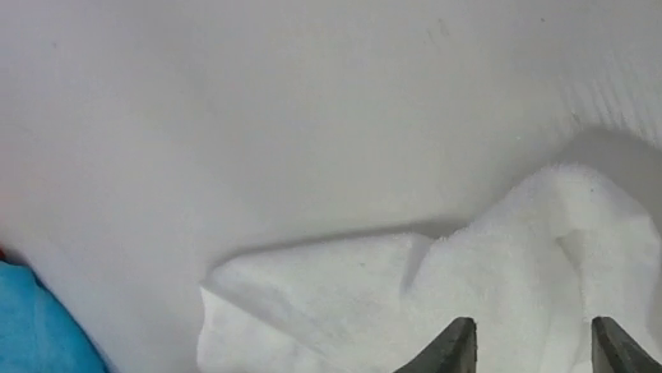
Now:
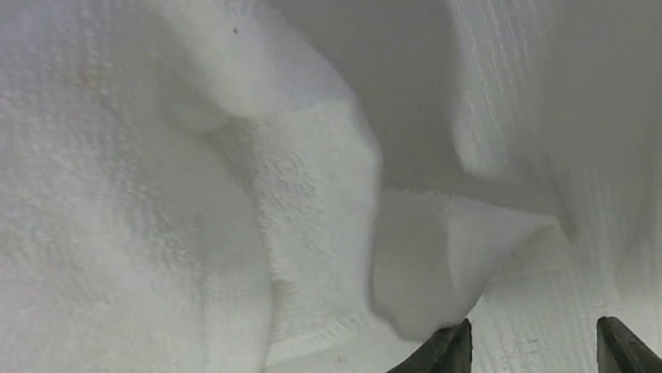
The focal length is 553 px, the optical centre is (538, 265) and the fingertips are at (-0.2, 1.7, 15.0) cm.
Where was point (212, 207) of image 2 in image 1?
[560, 277]
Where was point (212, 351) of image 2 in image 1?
[543, 364]
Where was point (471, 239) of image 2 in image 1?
out of view
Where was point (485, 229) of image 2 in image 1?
out of view
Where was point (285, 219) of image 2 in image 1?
[595, 284]
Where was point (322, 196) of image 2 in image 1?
[620, 270]
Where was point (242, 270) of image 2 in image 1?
[570, 313]
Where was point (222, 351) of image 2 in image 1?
[548, 365]
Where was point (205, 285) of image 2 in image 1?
[551, 320]
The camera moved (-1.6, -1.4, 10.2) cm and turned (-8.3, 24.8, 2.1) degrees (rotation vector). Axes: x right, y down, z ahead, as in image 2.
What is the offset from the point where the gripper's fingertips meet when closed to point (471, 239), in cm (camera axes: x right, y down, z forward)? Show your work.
In image 1: out of view, so can't triangulate
Depth by eye ≈ 14.8 cm
Right of the camera = (x − centre x) × depth / focal length = (471 − 538) × 14.8 / 553 = -1.8 cm
Down from the camera = (y − centre y) × depth / focal length = (239 − 265) × 14.8 / 553 = -0.7 cm
Offset = (right, down, depth) − fingertips = (-1.8, -0.7, 14.8) − (-0.2, 1.7, 15.0) = (-1.6, -2.4, -0.2) cm
Would the fingertips close on that exact spot? no
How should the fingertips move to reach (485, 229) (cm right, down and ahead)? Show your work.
In image 1: out of view, so can't triangulate
Depth by eye ≈ 14.9 cm
Right of the camera = (x − centre x) × depth / focal length = (485 − 538) × 14.9 / 553 = -1.4 cm
Down from the camera = (y − centre y) × depth / focal length = (229 − 265) × 14.9 / 553 = -1.0 cm
Offset = (right, down, depth) − fingertips = (-1.4, -1.0, 14.9) − (-0.2, 1.7, 15.0) = (-1.2, -2.7, -0.1) cm
Would the fingertips close on that exact spot? no
